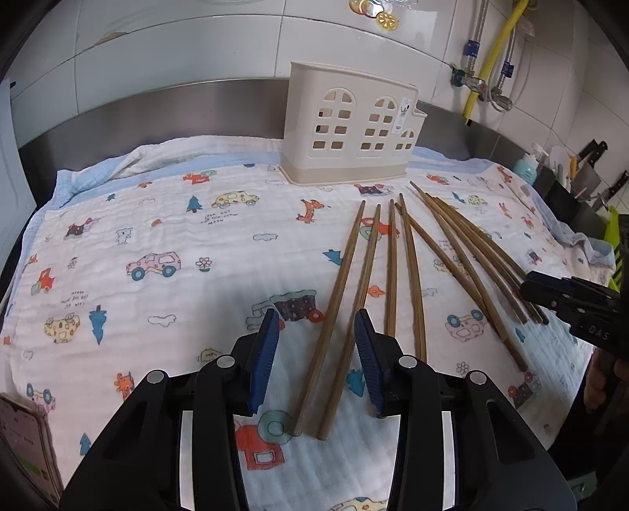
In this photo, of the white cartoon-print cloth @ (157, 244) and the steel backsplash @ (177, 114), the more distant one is the steel backsplash.
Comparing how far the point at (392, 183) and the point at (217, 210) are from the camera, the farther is the point at (392, 183).
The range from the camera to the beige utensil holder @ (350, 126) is 9.5 in.
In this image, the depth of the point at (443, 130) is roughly 17.2 in.
